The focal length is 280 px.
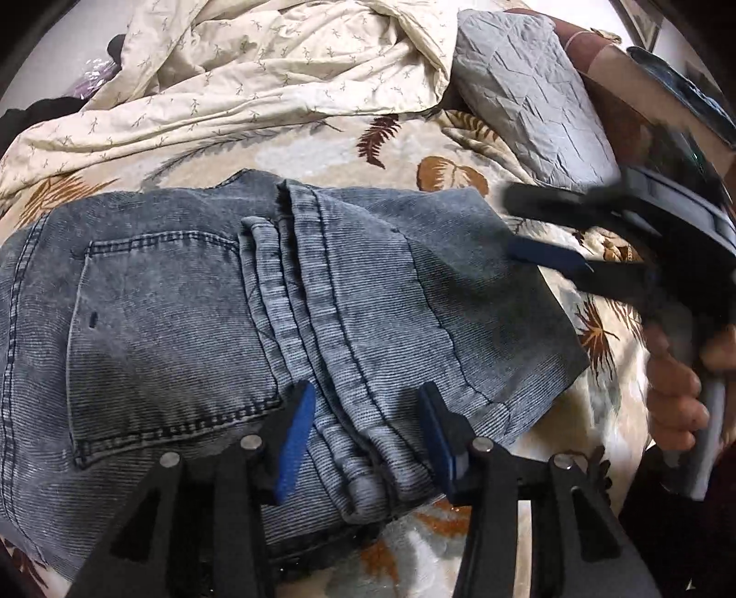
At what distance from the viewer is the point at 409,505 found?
8.8 centimetres

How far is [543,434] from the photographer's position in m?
0.138

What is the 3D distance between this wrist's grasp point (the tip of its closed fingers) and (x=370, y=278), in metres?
0.053

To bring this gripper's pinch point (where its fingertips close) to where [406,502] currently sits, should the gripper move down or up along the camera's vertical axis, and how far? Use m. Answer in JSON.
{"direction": "down", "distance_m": 0.034}

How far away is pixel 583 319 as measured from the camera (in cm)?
22.0

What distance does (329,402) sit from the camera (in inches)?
4.37

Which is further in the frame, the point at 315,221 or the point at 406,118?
the point at 406,118

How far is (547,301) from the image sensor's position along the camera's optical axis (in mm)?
160

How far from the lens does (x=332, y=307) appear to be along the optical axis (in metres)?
0.127

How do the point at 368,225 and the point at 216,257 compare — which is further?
the point at 368,225

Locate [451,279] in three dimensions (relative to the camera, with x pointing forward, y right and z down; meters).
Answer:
(0.155, 0.051, -0.020)

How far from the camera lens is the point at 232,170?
21.2 centimetres

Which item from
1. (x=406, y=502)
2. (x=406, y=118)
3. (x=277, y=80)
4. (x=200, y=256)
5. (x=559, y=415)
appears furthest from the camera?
(x=406, y=118)

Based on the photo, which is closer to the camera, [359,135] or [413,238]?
[413,238]

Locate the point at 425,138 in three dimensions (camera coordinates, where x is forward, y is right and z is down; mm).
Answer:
(381, 100, -283)

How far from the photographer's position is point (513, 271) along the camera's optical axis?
167 millimetres

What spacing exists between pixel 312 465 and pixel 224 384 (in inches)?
1.87

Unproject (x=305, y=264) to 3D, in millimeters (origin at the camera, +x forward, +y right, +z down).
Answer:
(130, -27, -24)

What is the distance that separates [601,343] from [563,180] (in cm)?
31.2

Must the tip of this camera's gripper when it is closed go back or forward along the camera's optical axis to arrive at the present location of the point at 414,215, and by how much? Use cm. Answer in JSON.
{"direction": "forward", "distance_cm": 5.2}

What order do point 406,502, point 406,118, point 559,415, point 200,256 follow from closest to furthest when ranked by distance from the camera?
1. point 406,502
2. point 200,256
3. point 559,415
4. point 406,118

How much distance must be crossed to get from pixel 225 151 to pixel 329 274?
22.1 centimetres

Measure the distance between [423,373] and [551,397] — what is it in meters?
0.082

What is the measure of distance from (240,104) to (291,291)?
11.78 inches

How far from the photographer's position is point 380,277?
0.141 meters

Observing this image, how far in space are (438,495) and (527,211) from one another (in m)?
0.132

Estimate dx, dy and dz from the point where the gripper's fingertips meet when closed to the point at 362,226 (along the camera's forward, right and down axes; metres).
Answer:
(0.017, 0.000, -0.083)
